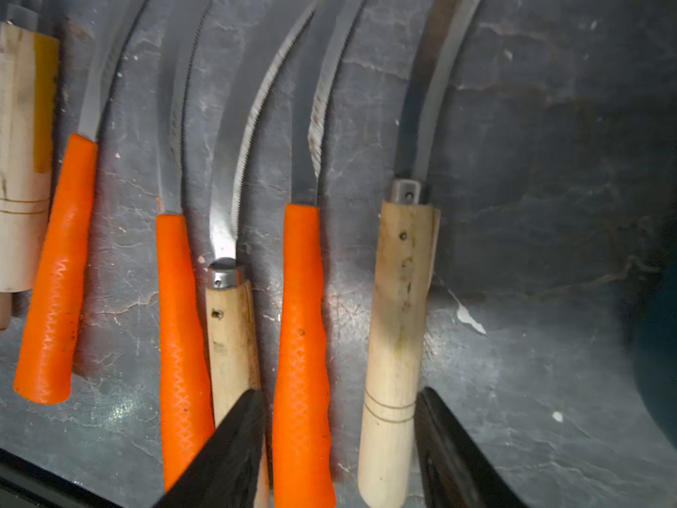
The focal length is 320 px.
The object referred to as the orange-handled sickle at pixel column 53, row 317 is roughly 14.2 cm long.
